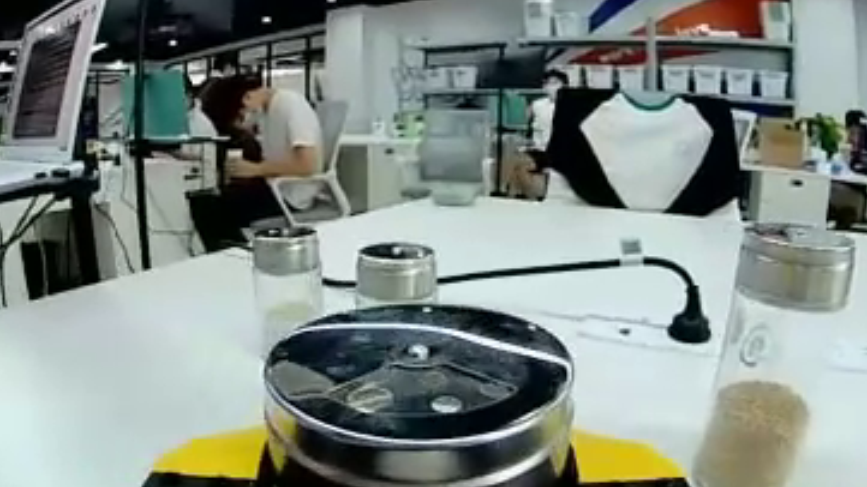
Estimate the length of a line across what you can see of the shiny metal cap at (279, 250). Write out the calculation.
Real size ≈ 4.2 cm
Endpoints: (253, 250), (318, 250)
Apparent size = 318 - 253 = 65 px
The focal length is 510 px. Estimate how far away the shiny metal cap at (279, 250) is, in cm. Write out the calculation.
Depth = focal length · real size / apparent size = 510 · 4.2 / 65 = 33.0 cm
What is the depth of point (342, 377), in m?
0.08
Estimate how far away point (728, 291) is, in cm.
44.4
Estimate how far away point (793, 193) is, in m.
1.96
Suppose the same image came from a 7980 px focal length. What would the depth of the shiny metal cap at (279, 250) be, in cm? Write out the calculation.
Depth = focal length · real size / apparent size = 7980 · 4.2 / 65 = 515.6 cm
